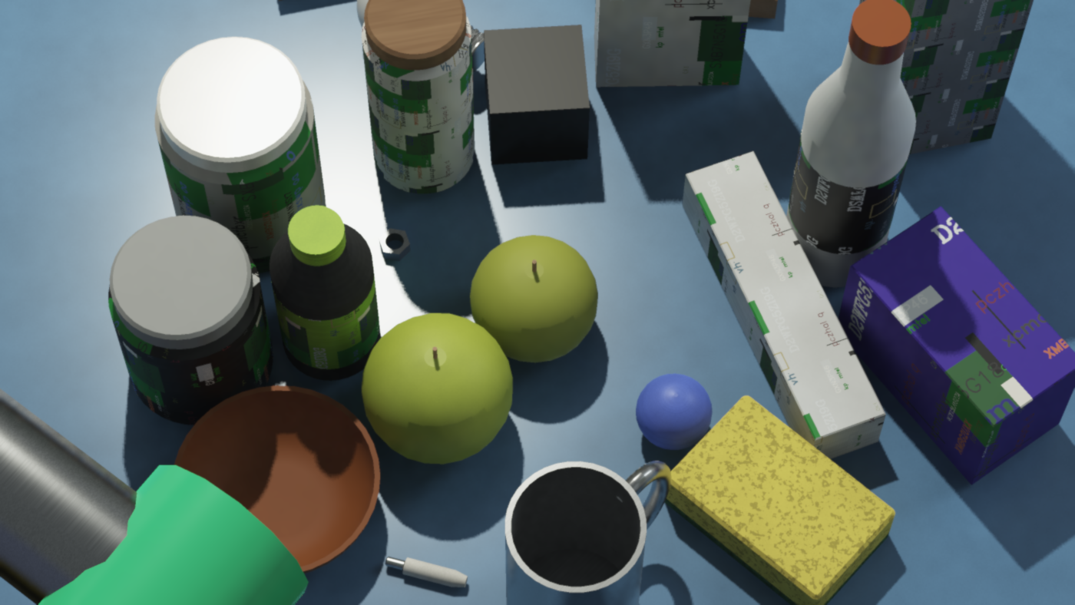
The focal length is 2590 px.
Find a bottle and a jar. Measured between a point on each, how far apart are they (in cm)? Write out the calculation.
Bottle: at (325, 295), depth ≈ 140.0 cm
Jar: at (239, 140), depth ≈ 140.6 cm
Offset in the image plane ≈ 9.6 cm
Depth offset = 140.6 − 140.0 = 0.6 cm
Total distance = √(offset in the image plane² + depth offset²) = √(9.6² + 0.6²) = 9.6 cm
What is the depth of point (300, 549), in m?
1.427
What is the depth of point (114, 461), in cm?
145.7
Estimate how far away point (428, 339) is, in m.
1.408
